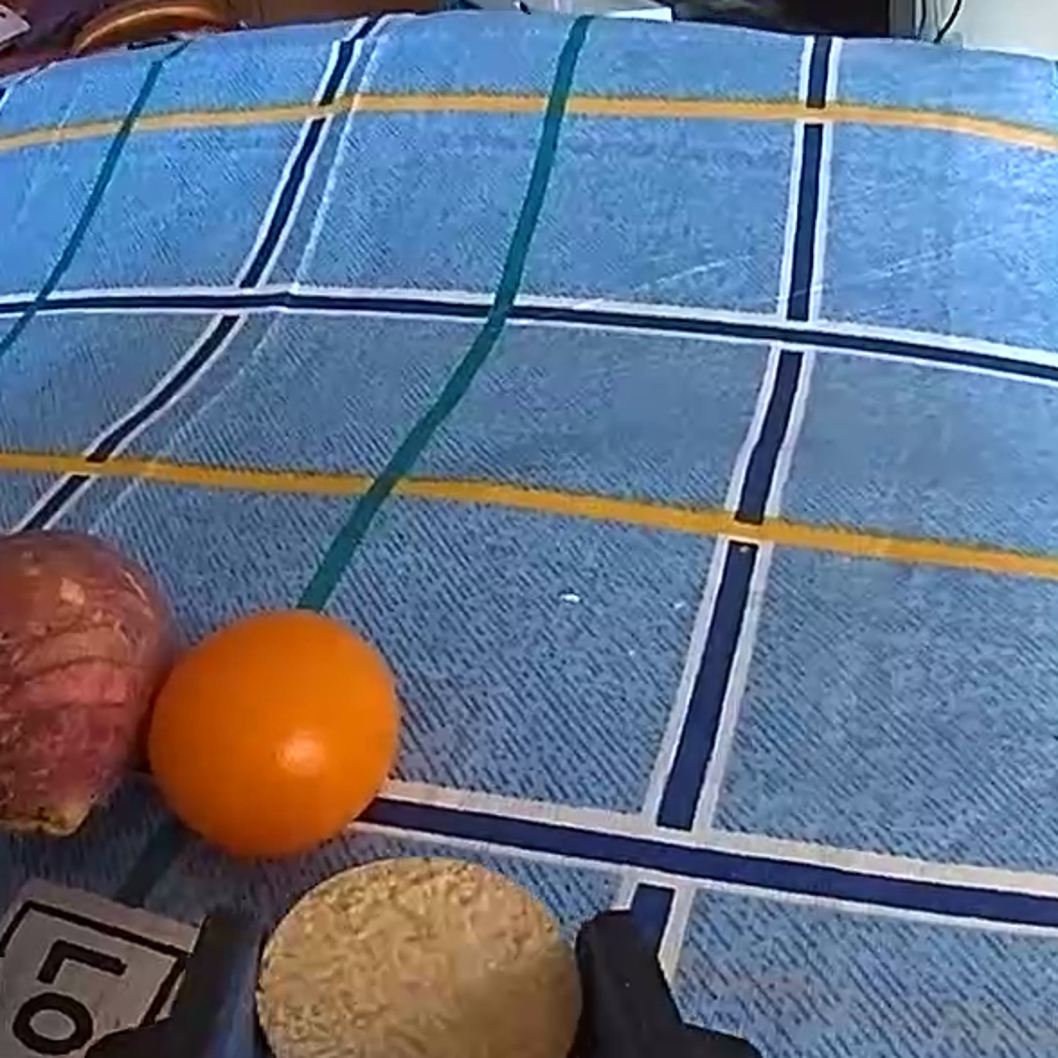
A curtain is lowered over the photo from its top edge. Which of the round tan-topped puck or the orange seen at (x=276, y=727) gets covered first?
the orange
Suppose a robot must pull the blue plaid cloth seen at (x=956, y=533), not push it, so it lines up with the image centre. Which side of the blue plaid cloth seen at (x=956, y=533) should the gripper hold, right or left?
left
If the wrist turned the camera away from the blue plaid cloth seen at (x=956, y=533), would it be turning right or left?
left
